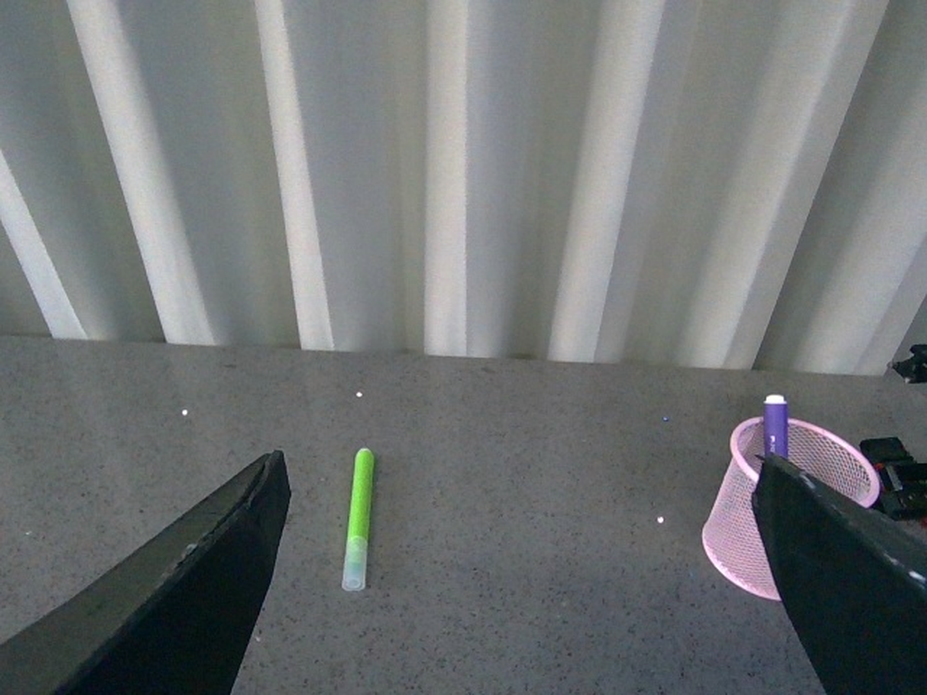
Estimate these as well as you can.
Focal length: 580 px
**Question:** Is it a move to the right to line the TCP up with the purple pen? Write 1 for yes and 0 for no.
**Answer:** 1

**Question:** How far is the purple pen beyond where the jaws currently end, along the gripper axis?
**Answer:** 0.255 metres

